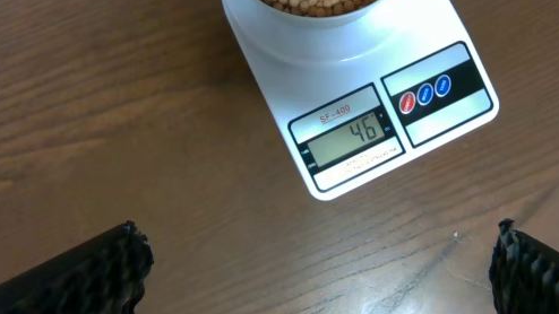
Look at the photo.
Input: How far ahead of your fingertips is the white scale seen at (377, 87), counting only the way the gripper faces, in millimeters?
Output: 172mm
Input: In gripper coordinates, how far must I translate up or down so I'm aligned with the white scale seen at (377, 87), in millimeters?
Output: Down: 20mm
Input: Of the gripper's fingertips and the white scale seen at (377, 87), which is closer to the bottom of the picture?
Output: The gripper's fingertips
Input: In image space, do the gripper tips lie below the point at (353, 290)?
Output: No
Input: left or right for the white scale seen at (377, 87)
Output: Right
